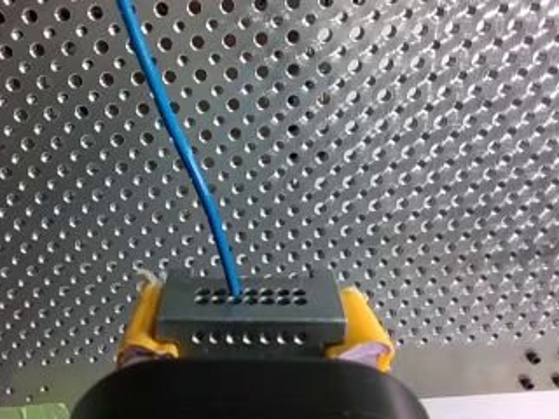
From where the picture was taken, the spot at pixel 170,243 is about 39.1 centimetres away.
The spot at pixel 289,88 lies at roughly 34.9 centimetres from the camera.
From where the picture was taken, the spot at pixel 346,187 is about 38.4 centimetres away.
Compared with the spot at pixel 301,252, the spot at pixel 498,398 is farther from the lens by 8.7 centimetres.
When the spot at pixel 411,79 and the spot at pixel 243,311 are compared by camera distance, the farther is the spot at pixel 411,79.
